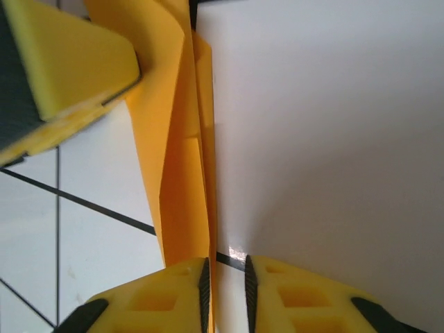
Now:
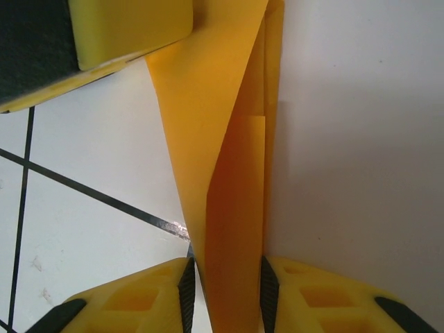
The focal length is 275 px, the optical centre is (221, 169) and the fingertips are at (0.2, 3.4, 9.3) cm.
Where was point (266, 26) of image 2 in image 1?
[196, 67]
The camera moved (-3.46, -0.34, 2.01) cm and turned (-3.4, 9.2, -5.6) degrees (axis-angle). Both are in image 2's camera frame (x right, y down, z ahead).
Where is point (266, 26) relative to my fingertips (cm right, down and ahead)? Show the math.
Match in image 1: (196, 67)
Lens distortion: small
Corrected for the turn = (196, 67) rotated by (3.4, -9.2, 5.6) degrees = (161, 41)
Disparity in x = 161 - 266 = -105 px
Pixels from centre = 161 - 221 = -60 px
Depth = (focal length * move right - pixels from centre * move ahead) / disparity = (275 * (-3.46) - (-60) * 2.01) / (-105) = (-951.5 - (-120.6)) / (-105) = -830.9 / (-105) = 7.9 cm
Right of the camera = (x - centre x) * depth / focal length = (266 - 221) * 7.9 / 275 = 1.3 cm
Down from the camera = (y - centre y) * depth / focal length = (26 - 169) * 7.9 / 275 = -4.1 cm
Offset = (right, down, depth) - fingertips = (1.3, -4.1, 7.9) - (0.2, 3.4, 9.3) = (1.1, -7.5, -1.4) cm
Between the fingers? no
